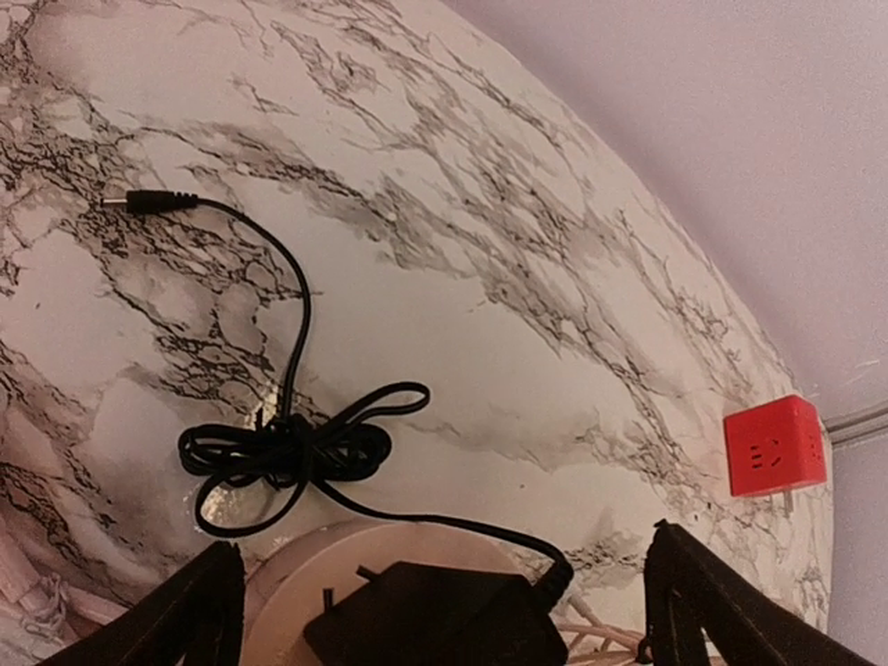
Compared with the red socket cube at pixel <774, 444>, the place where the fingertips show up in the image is lower.
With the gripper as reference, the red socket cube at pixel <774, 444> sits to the right.
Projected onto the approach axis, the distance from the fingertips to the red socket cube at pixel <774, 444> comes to 5.2 inches.
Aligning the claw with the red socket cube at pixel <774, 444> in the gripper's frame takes 8.8 inches to the right and 3.6 inches down.
